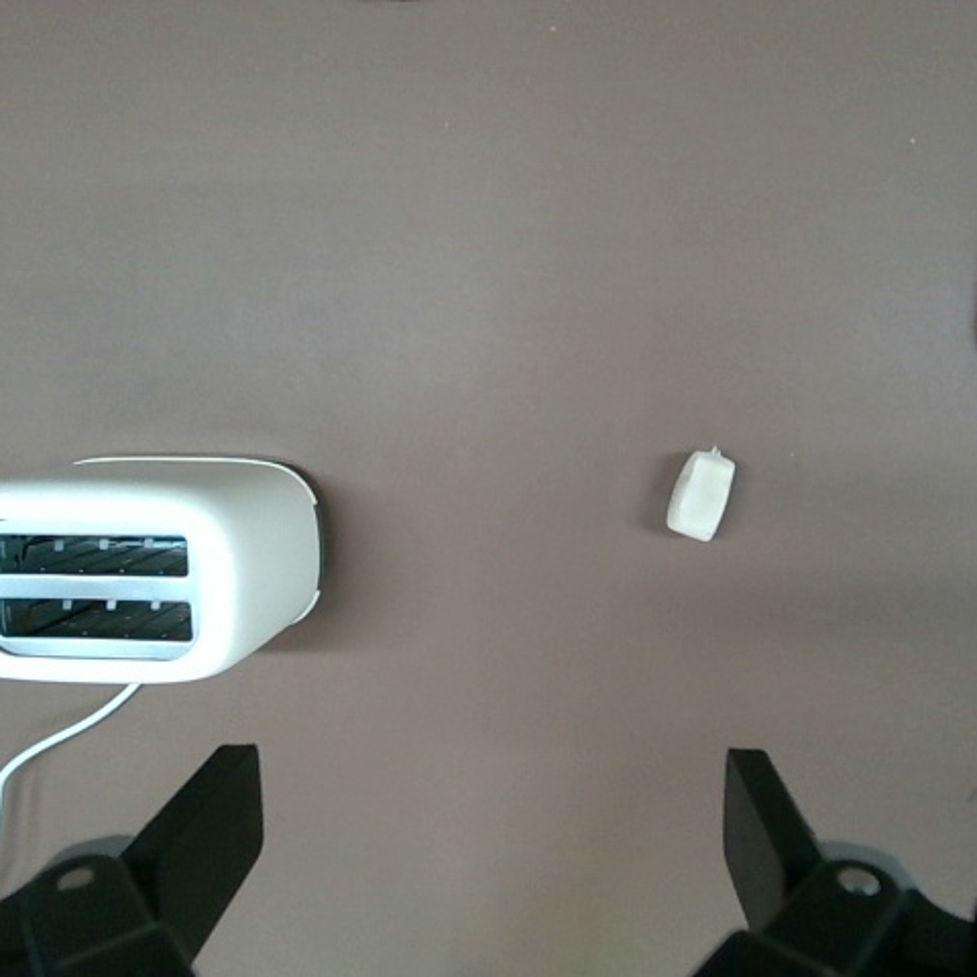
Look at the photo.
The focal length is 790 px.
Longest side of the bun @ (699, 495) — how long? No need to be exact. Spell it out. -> seven centimetres
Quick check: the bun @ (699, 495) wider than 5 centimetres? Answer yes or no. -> no
